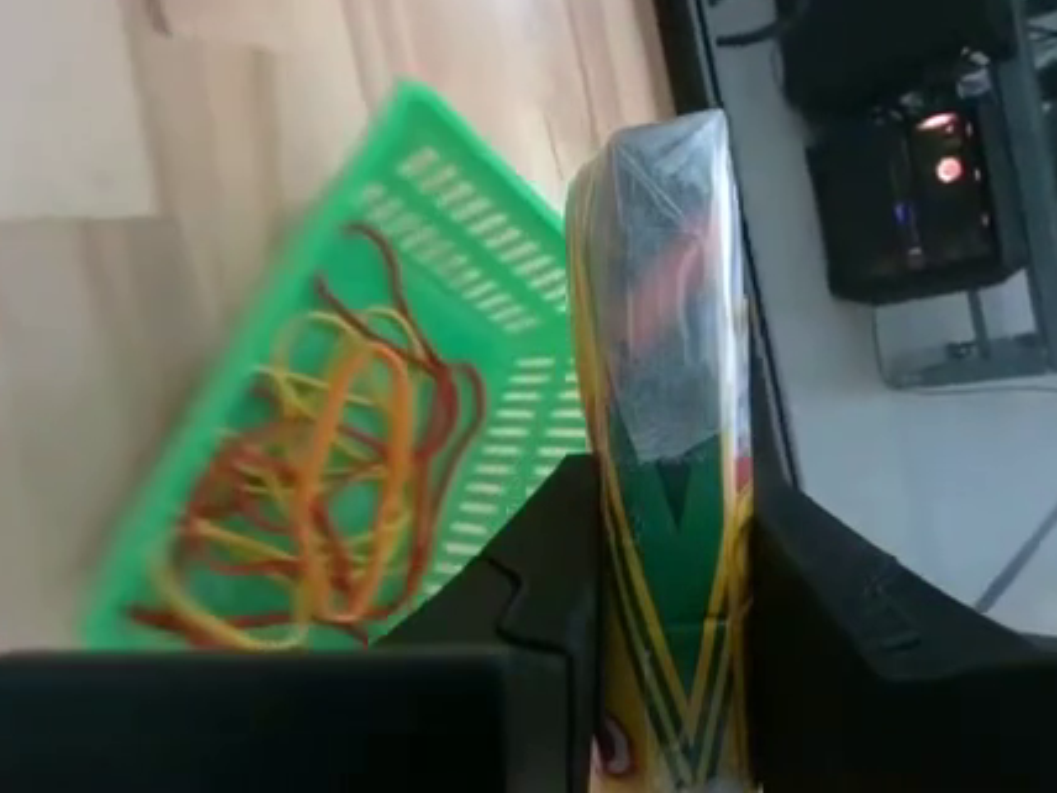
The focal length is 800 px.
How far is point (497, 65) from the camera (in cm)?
31.3
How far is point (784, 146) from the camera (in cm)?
225.5
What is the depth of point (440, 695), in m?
0.035
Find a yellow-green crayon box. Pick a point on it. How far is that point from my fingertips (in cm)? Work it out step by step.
Where the fingertips would meet: pixel (678, 490), depth ≈ 10.9 cm
Yellow-green crayon box: pixel (660, 275), depth ≈ 8.3 cm
Ahead = object depth - fingertip depth = 8.3 - 10.9 = -2.6 cm
Right of the fingertips ≈ -0.4 cm
Down from the fingertips ≈ -2.7 cm
Straight-line distance = √(ahead² + right² + down²) = √((-2.6)² + (-0.4)² + (-2.7)²) = 3.8 cm
